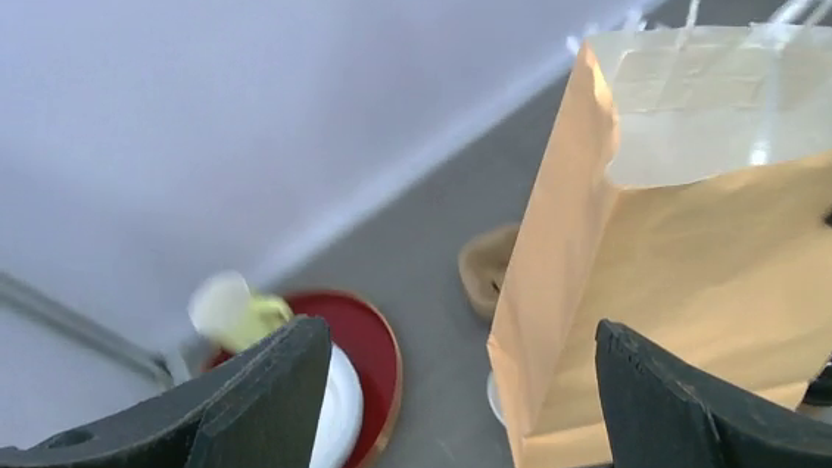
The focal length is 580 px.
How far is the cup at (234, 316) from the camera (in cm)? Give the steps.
Actual size: about 7.7 cm
Endpoints: (218, 343), (251, 291)
Apparent size = sqrt((251 - 218)^2 + (343 - 291)^2) = 62 px
Distance = focal length * actual size / apparent size = 580 * 7.7 / 62 = 72.0 cm
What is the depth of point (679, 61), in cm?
32.6
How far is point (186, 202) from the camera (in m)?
0.757
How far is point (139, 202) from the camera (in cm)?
72.1
